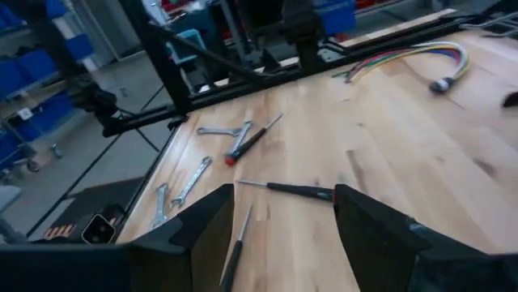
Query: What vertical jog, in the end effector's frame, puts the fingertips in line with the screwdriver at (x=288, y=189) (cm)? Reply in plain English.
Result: Shift 12.1 centimetres down.
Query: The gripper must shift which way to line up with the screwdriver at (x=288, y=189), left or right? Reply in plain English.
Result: For the screwdriver at (x=288, y=189), it's right.
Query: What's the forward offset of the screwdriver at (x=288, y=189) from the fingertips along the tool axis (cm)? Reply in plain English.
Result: 21.5 centimetres forward.
